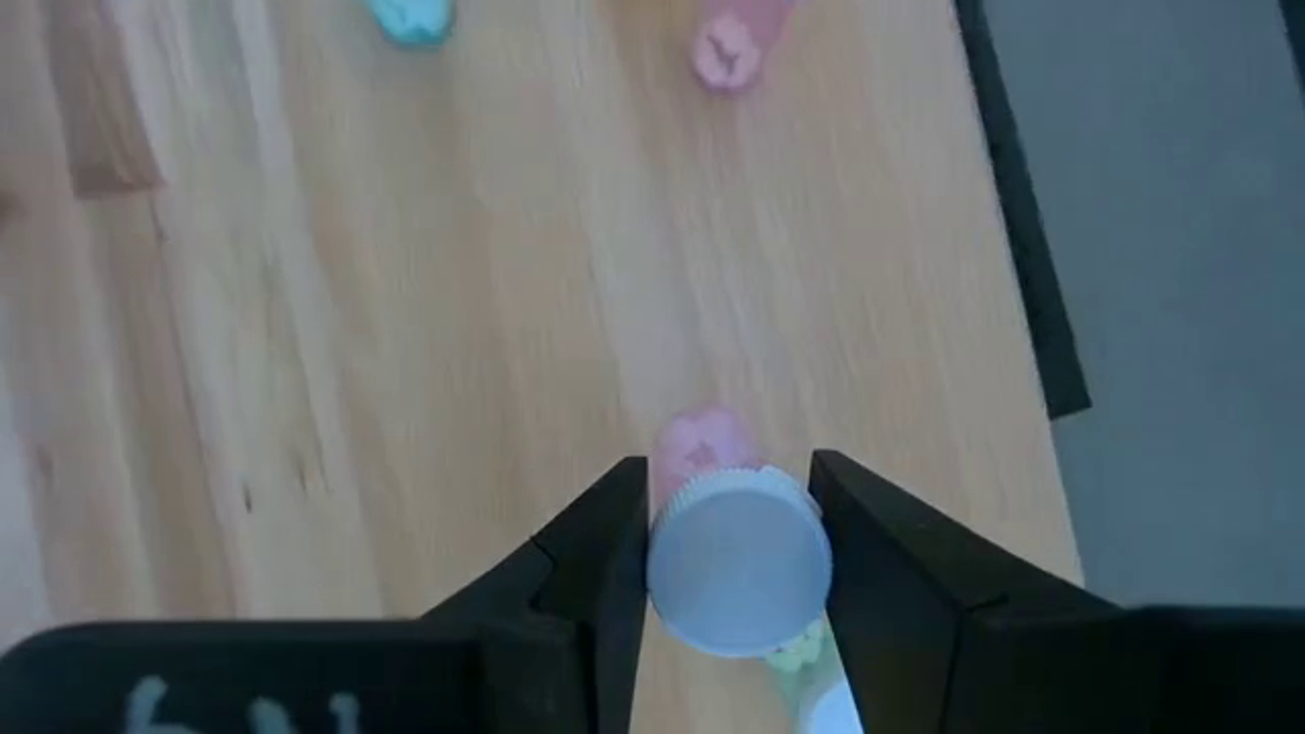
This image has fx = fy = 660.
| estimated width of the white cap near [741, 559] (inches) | 1.0 |
